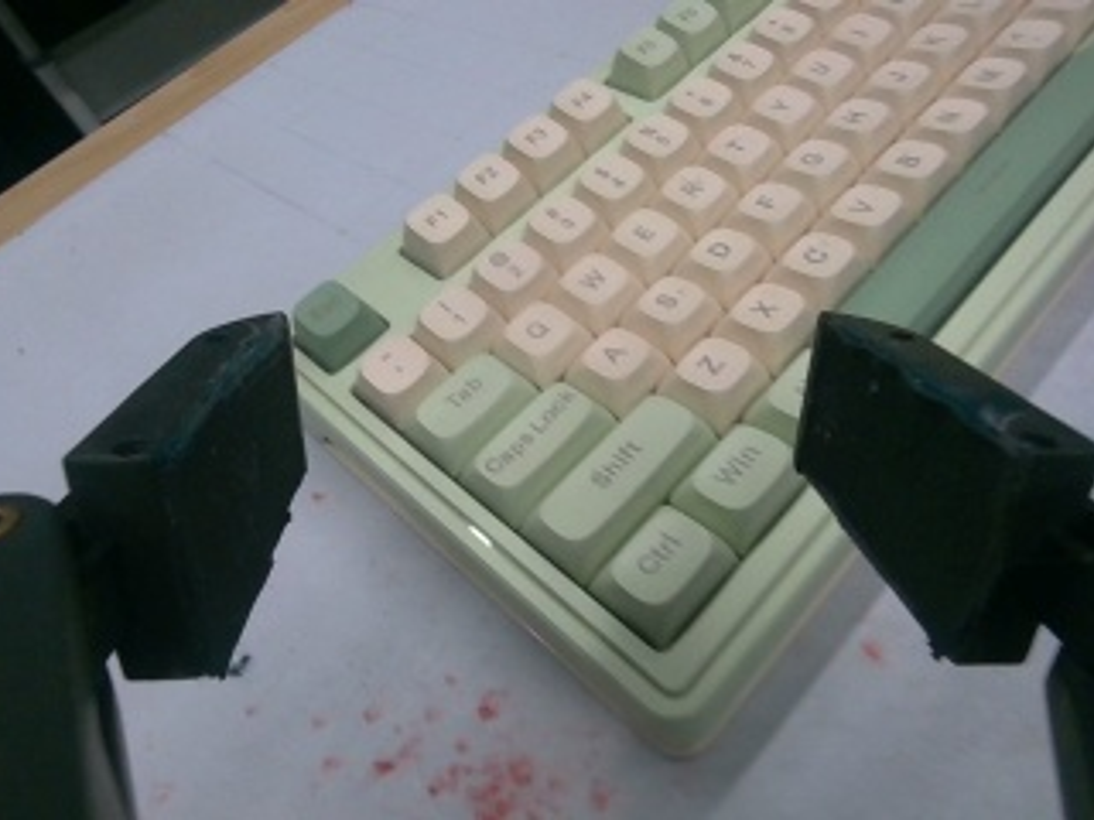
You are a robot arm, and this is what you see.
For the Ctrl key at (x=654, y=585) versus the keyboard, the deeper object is the keyboard.
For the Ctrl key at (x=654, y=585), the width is 0.022m.
